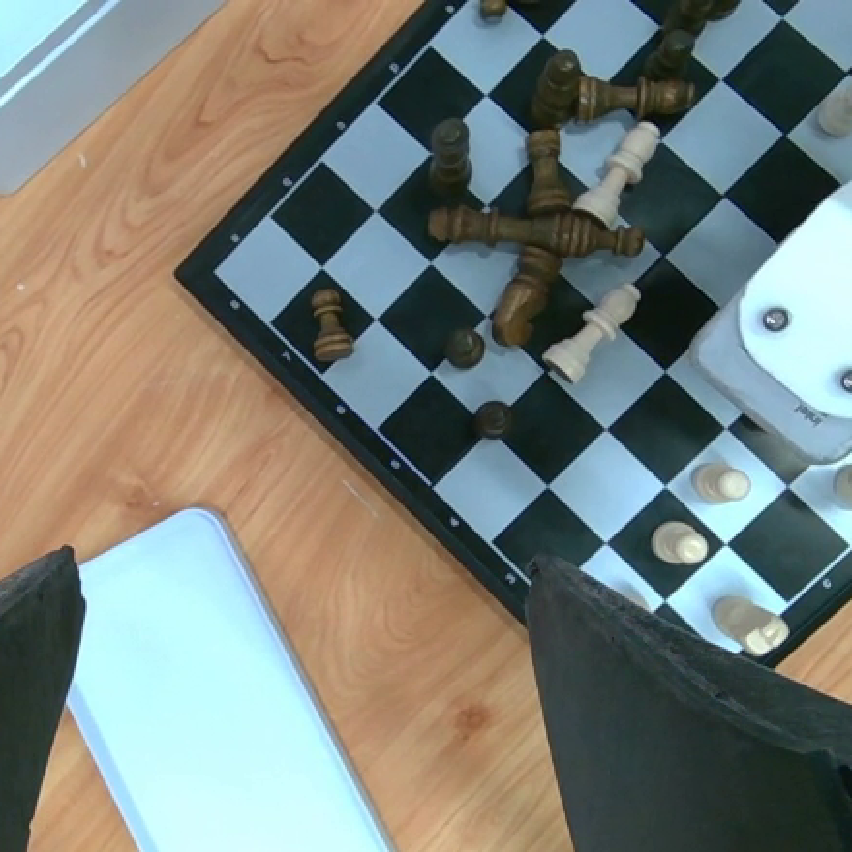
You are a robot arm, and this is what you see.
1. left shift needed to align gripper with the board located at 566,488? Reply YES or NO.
NO
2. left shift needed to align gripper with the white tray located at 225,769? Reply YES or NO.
YES
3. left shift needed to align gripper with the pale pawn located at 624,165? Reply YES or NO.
NO
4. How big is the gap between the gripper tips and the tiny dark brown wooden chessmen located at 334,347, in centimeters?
~19.7 cm
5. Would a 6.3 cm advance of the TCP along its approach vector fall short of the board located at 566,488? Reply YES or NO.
YES
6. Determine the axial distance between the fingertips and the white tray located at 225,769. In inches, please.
~1.9 in
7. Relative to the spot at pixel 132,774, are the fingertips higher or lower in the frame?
higher
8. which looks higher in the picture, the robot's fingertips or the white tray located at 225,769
the robot's fingertips
